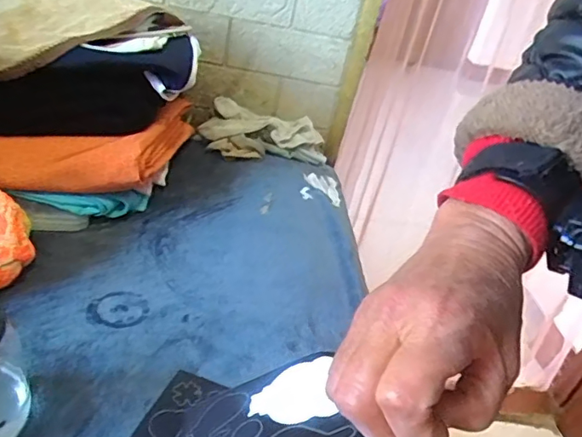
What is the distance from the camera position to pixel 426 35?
1030mm

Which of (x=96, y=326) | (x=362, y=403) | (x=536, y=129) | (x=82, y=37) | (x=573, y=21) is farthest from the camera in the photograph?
(x=82, y=37)

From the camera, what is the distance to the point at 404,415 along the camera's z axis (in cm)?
20.4

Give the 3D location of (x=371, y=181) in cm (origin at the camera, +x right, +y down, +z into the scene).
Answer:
(17.6, -8.0, 118.2)

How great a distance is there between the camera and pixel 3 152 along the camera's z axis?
62.6 cm

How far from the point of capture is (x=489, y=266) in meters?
0.259

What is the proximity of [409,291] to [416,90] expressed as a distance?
0.936 meters

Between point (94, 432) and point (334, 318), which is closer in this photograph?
point (94, 432)

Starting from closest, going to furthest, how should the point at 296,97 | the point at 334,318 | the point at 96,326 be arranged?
the point at 96,326 < the point at 334,318 < the point at 296,97

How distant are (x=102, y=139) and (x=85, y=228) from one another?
113 mm

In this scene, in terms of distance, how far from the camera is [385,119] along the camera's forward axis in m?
1.126

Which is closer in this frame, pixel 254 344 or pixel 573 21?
pixel 573 21

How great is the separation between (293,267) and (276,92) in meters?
0.456

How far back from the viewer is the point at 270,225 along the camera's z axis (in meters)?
0.701

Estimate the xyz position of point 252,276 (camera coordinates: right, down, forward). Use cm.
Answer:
(-4.4, 6.6, 59.6)

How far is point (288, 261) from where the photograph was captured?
2.064 feet

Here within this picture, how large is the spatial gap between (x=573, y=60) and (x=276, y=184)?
0.536 meters

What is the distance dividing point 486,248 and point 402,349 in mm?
80

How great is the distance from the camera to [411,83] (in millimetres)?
1091

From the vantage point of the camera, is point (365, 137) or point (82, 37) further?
point (365, 137)

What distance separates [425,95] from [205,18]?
47.3cm

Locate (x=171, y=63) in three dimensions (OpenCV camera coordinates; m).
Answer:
(-0.151, -0.195, 0.666)

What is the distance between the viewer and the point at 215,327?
52.5 cm
